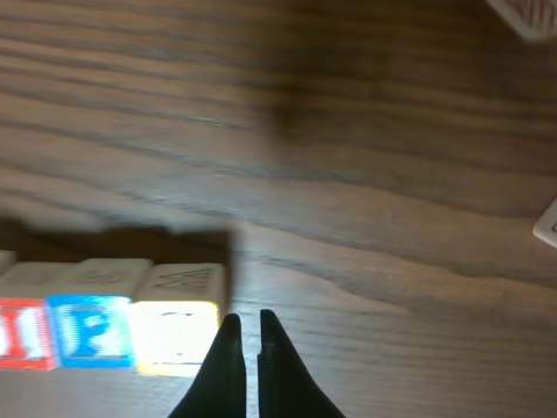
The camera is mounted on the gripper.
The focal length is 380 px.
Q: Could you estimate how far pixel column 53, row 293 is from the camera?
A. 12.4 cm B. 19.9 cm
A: A
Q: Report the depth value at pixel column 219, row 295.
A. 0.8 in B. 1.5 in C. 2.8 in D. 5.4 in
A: D
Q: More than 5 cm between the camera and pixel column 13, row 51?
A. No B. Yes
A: B
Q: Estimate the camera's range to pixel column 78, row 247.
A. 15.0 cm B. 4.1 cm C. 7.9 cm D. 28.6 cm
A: A
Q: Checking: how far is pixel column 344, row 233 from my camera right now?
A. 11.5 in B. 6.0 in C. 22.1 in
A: B
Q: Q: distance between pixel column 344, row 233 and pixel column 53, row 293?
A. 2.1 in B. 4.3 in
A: B
